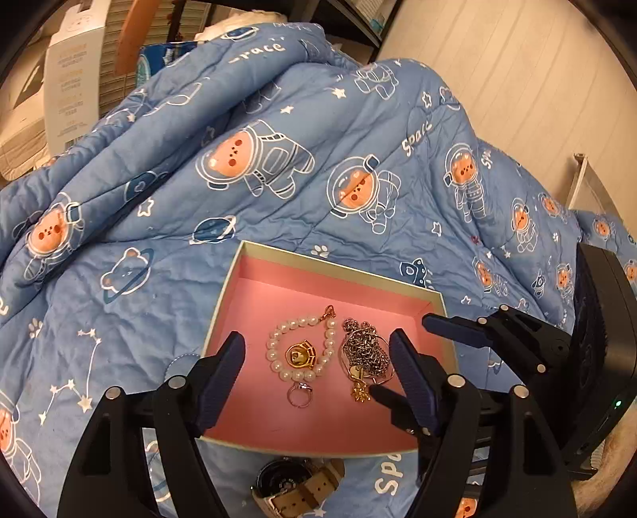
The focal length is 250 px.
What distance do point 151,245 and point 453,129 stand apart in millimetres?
416

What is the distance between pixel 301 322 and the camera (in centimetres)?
21.1

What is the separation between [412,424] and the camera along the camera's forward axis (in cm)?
10.5

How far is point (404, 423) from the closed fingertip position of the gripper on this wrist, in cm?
7.4

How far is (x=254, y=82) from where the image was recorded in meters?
0.210

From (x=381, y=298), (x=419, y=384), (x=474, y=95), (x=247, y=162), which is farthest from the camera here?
(x=474, y=95)

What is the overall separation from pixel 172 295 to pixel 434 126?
1.240 ft

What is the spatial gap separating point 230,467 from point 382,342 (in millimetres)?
176

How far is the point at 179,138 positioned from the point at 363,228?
0.231 meters

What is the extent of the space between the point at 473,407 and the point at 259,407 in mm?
147

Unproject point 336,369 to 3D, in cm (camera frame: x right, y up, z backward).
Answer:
(1.6, -8.6, -19.5)

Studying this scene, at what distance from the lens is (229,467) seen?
0.118m

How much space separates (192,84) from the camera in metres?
0.176

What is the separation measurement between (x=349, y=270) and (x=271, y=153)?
130 millimetres

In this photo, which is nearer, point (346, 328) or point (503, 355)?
point (503, 355)

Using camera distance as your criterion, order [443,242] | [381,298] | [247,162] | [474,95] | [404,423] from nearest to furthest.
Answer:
[404,423] < [247,162] < [381,298] < [443,242] < [474,95]

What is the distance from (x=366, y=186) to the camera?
274mm

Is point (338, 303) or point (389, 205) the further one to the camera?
point (389, 205)

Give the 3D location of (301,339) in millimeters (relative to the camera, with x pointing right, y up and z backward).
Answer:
(-14, -61, -204)

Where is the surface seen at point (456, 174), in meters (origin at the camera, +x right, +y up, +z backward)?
(0.215, 0.144, -0.313)

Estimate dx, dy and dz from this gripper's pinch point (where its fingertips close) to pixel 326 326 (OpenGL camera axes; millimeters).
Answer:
(8, -18, -89)

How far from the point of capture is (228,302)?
0.616ft

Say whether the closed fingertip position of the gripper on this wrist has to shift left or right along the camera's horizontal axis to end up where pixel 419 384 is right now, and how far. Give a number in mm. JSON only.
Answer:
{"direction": "right", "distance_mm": 38}

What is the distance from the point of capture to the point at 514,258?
371 mm

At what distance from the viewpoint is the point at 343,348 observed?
21.0 cm

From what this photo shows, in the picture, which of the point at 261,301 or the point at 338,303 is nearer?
the point at 261,301

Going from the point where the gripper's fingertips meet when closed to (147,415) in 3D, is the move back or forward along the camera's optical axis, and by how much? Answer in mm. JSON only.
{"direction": "back", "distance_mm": 73}
